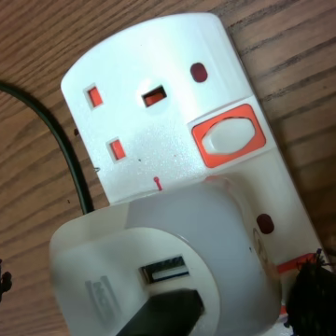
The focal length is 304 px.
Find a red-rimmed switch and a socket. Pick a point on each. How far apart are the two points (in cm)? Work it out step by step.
Red-rimmed switch: pixel (228, 137), depth ≈ 10.2 cm
Socket: pixel (152, 121), depth ≈ 10.9 cm
Gap across the image ≈ 2.6 cm
Depth gap = 10.9 - 10.2 = 0.7 cm
Straight-line distance = √(gap across the image² + depth gap²) = √(2.6² + 0.7²) = 2.7 cm
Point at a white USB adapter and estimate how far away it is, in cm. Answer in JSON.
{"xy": [162, 256], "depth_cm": 7.8}
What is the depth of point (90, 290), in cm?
8.9
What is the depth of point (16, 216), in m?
0.178
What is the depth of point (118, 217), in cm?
8.6
